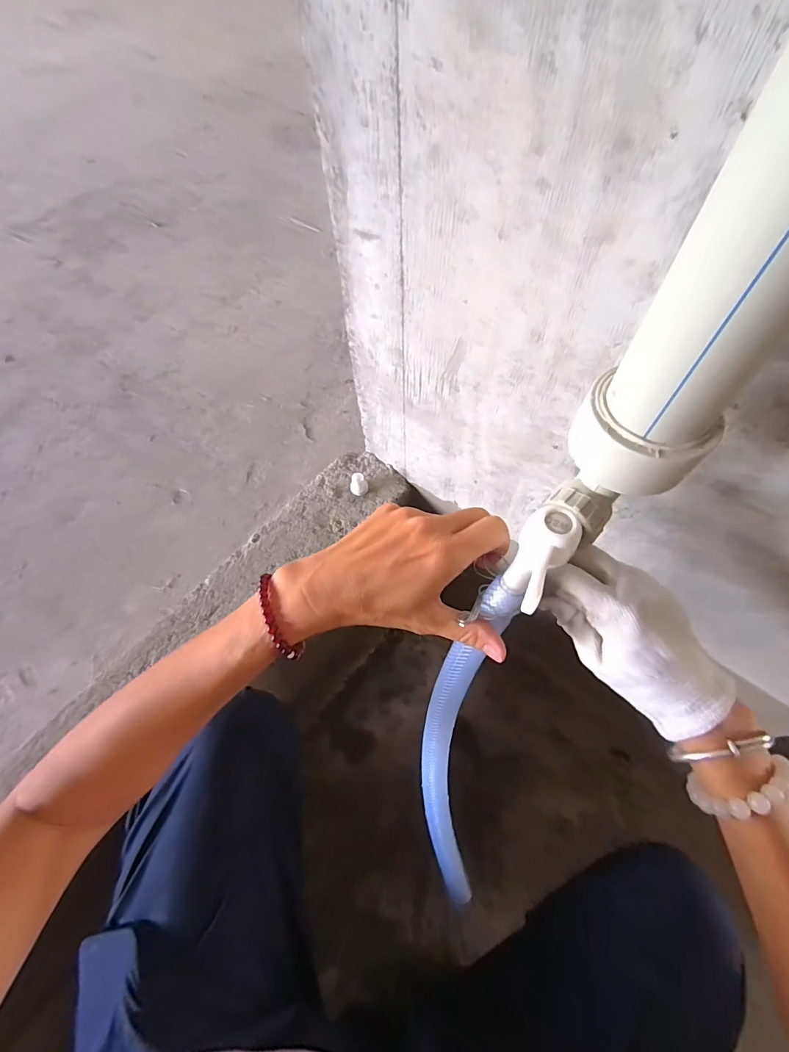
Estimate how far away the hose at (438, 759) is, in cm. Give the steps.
Endpoints: (501, 577), (446, 889)
Real size ~ 25.4 cm
Apparent size = sqrt((501 - 446)**2 + (889 - 577)**2) = 317 px
Focal length ~ 420 px
Distance from the camera = focal length * real size / apparent size = 420 * 25.4 / 317 = 33.7 cm
